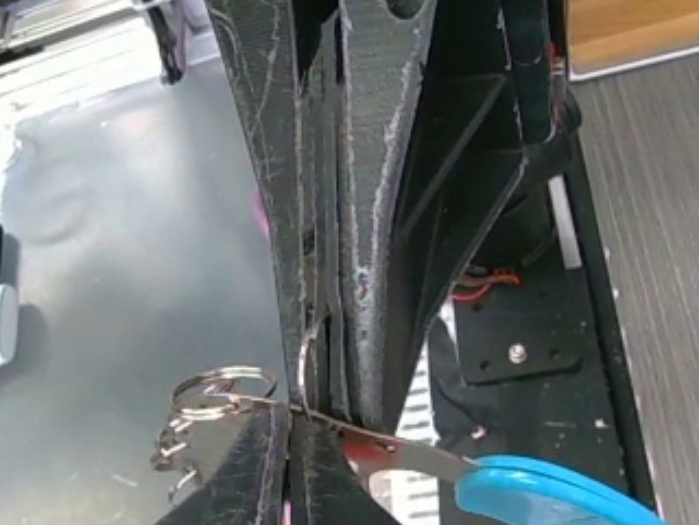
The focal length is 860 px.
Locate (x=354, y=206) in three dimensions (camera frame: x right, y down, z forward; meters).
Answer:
(0.001, -0.010, 0.153)

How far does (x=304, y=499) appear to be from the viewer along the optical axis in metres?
0.101

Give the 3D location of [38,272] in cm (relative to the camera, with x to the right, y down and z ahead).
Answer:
(-25.1, 0.8, 67.9)

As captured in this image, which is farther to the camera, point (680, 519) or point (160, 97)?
point (160, 97)

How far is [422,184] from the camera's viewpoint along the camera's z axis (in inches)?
6.68

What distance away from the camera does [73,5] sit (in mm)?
873

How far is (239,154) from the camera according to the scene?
26.64 inches

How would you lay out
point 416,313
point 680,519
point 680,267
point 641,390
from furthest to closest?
1. point 680,267
2. point 641,390
3. point 680,519
4. point 416,313

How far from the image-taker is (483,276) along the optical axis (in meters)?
0.536

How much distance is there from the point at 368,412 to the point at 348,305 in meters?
0.020

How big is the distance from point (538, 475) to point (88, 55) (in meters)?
0.754

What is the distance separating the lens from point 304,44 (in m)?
0.156

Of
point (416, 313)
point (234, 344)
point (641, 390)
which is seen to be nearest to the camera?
point (416, 313)

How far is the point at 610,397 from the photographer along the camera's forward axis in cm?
48.0

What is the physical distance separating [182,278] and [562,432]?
29.6cm

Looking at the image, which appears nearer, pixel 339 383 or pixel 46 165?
pixel 339 383

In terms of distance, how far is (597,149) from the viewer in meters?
0.574

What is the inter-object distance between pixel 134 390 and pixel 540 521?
46.8cm

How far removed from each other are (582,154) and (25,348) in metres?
0.427

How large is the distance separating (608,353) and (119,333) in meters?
0.339

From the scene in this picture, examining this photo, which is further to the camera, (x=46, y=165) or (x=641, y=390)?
(x=46, y=165)

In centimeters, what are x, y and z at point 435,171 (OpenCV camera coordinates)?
(1.7, -1.7, 17.1)

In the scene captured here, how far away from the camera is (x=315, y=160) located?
15.6 cm
